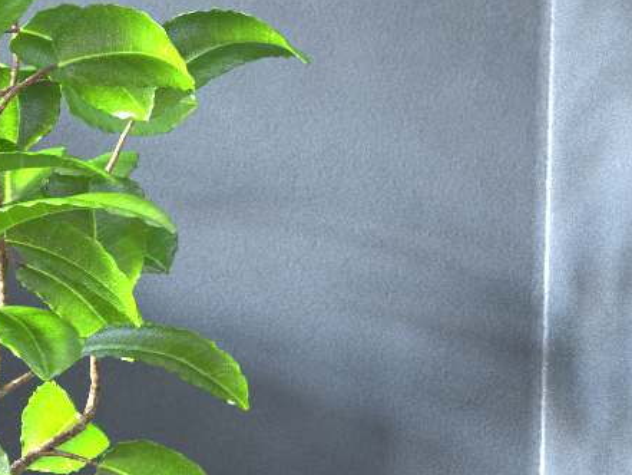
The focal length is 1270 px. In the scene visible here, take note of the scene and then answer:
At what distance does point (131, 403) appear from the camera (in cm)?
213

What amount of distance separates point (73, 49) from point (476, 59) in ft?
3.99

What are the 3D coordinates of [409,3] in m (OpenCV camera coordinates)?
(0.18, -0.44, 2.44)

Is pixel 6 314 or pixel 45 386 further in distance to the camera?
pixel 45 386

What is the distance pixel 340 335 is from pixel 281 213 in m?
0.24

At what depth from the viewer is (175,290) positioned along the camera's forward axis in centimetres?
220

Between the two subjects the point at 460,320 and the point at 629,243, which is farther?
the point at 460,320

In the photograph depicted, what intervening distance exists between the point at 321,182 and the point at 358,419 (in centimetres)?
43

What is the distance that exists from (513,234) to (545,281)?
106 millimetres

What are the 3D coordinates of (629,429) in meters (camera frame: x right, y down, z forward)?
(0.50, 0.31, 2.00)

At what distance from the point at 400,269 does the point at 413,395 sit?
23cm

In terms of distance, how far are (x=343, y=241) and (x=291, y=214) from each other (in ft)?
0.35

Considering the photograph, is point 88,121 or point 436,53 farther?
point 436,53

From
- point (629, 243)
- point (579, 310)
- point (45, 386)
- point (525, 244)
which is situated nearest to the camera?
point (45, 386)

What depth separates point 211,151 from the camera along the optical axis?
7.45 feet

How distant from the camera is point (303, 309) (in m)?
2.25

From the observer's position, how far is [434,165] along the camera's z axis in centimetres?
238

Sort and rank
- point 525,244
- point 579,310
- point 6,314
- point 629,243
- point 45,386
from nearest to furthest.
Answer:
point 6,314 → point 45,386 → point 629,243 → point 579,310 → point 525,244

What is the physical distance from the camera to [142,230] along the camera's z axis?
1.63 metres

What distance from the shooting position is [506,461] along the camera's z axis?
228 cm

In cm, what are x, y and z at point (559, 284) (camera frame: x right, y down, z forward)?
(45, 9, 233)

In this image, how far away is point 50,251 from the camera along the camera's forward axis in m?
1.31

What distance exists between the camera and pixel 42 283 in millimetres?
1435
